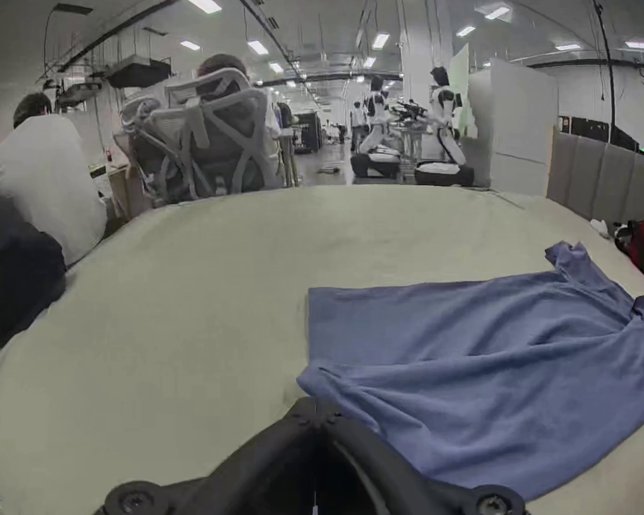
Could you estimate how far the shirt at <489, 364> is from the camera? Answer: 20.8 centimetres
How far back from the lens is pixel <341, 359>? Answer: 25.4 centimetres
What's the camera depth reading for pixel <459, 478>? Answer: 12.5 centimetres
I'd like the distance from the camera to pixel <236, 176>. Answer: 112.9 centimetres
Who's farther from the camera here, pixel <323, 105> or pixel <274, 393>? Answer: pixel <323, 105>
